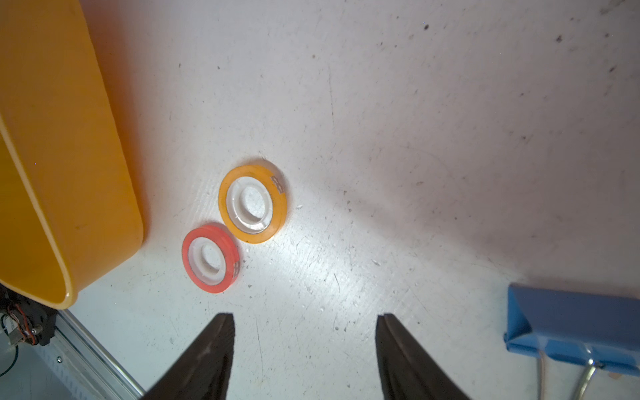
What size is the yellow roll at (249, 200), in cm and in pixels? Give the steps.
True size ≈ 5.3 cm
Edge pixels: (230, 171), (273, 235)
Size in pixels = √((273 − 230)² + (235 − 171)²) = 77 px
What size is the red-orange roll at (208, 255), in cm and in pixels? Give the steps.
True size ≈ 5.2 cm
Edge pixels: (194, 229), (227, 288)
Size in pixels = √((227 − 194)² + (288 − 229)²) = 68 px
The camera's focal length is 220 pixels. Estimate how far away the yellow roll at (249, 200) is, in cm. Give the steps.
Depth = focal length × true size / size in pixels = 220 × 5.3 / 77 = 15.1 cm
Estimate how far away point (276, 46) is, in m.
0.143
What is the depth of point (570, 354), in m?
0.113
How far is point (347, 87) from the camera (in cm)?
13.4
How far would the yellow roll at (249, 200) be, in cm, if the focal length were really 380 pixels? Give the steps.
Depth = focal length × true size / size in pixels = 380 × 5.3 / 77 = 26.2 cm
